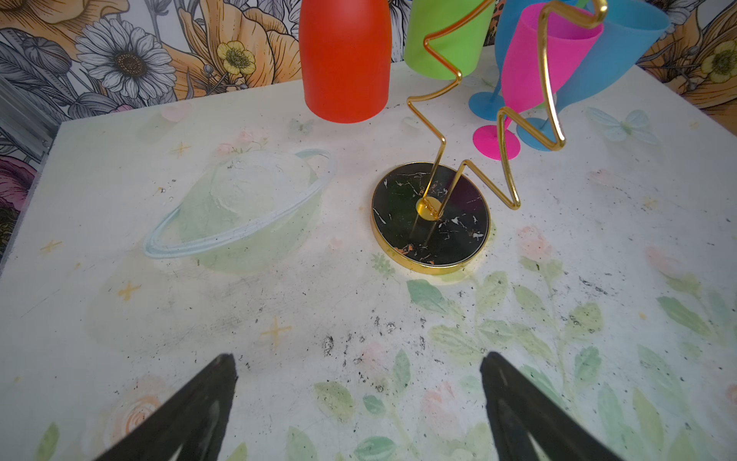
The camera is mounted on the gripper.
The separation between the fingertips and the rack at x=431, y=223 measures 10.1 inches.
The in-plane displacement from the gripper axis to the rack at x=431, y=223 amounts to 3.7 inches to the right and 2.4 inches down.
